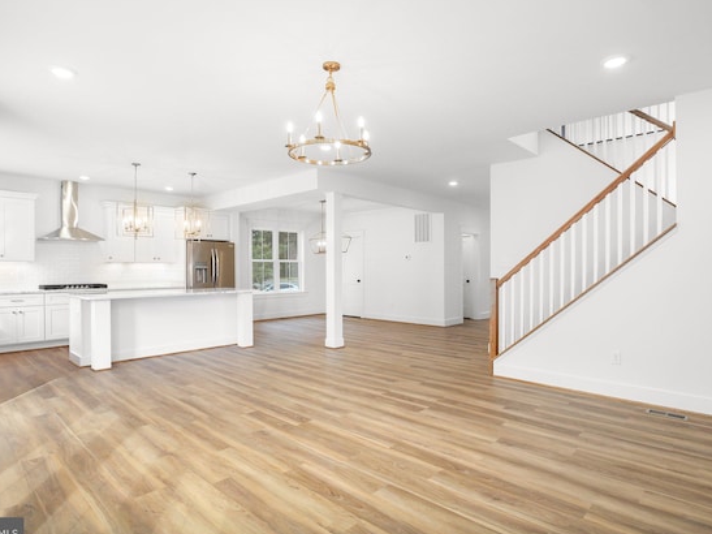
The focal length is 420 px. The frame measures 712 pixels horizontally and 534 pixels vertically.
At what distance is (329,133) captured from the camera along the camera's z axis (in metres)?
4.84

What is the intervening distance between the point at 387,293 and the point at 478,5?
26.5 ft

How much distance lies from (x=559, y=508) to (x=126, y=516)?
7.31 ft

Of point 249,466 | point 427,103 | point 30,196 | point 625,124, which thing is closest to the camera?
point 249,466

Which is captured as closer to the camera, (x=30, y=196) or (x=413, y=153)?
(x=413, y=153)

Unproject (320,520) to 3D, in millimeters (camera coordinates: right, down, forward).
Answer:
(-177, 1274, 2099)

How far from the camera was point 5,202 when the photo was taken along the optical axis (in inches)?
255

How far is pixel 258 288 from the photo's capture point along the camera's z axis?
10.4 m

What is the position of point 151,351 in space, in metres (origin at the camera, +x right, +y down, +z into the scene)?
(-2.93, 1.20, 5.96)

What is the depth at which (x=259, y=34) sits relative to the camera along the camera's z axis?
279 centimetres

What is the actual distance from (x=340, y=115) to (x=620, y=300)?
331cm

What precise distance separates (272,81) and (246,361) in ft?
12.0

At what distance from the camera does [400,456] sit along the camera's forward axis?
111 inches

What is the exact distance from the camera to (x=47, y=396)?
13.7 ft

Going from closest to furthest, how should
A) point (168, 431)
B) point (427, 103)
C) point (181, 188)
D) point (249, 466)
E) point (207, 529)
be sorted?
point (207, 529)
point (249, 466)
point (168, 431)
point (427, 103)
point (181, 188)

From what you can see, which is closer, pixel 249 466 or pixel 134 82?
pixel 249 466

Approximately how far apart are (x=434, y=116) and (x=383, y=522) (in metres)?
3.67

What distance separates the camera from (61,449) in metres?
2.90

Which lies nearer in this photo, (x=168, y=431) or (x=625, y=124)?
(x=168, y=431)

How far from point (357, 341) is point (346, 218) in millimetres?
4773

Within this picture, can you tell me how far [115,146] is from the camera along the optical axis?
530 centimetres

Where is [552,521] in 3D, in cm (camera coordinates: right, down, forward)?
(97, 126, 208)

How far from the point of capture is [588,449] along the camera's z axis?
115 inches
